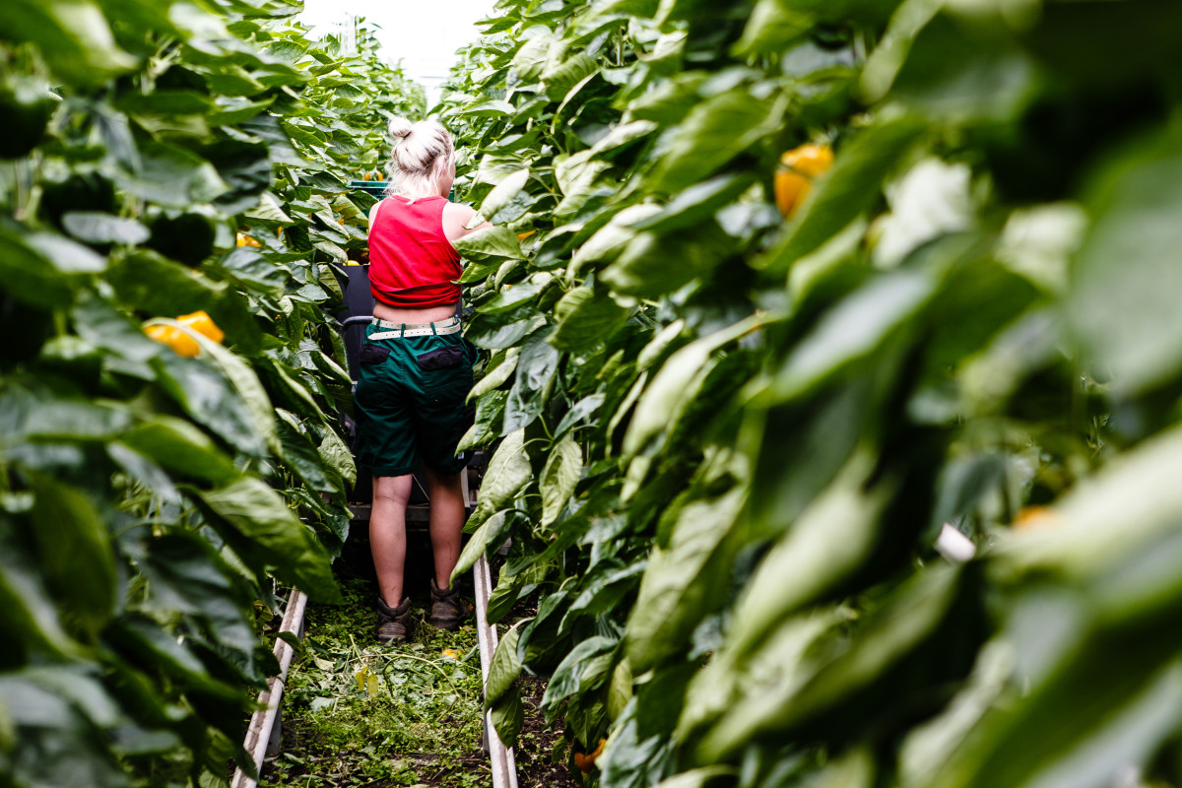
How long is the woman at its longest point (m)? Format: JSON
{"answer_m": 1.52}

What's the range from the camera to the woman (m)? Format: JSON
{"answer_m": 4.44}

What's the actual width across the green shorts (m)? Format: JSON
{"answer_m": 0.41}

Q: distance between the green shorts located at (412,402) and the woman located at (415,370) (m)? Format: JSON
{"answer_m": 0.11}

